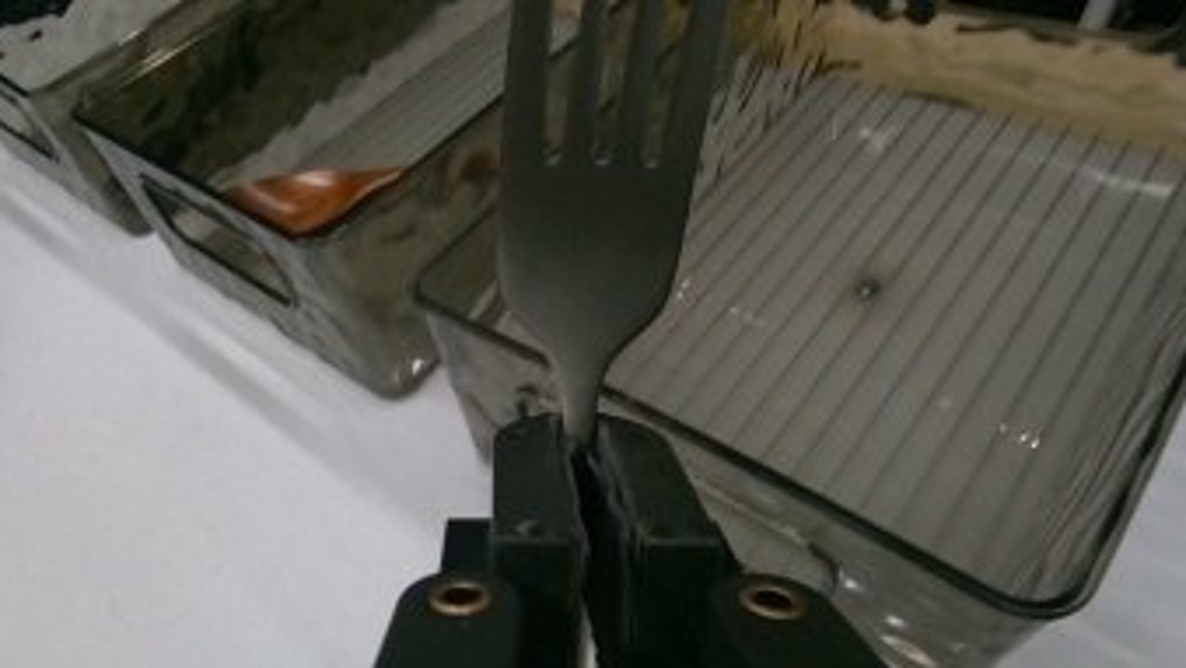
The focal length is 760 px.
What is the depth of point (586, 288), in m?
0.086
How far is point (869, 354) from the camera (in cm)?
24.7
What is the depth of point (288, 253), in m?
0.223
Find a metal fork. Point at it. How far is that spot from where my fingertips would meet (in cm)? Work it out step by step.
Where the fingertips would meet: at (555, 464), depth ≈ 11.2 cm
Metal fork: at (593, 215), depth ≈ 8.4 cm
Forward = object depth - fingertip depth = 8.4 - 11.2 = -2.8 cm
Right of the fingertips ≈ 0.2 cm
Down from the fingertips ≈ -2.9 cm
Total distance = sqrt(forward^2 + right^2 + down^2) = sqrt((-2.8)^2 + 0.2^2 + (-2.9)^2) = 4.0 cm
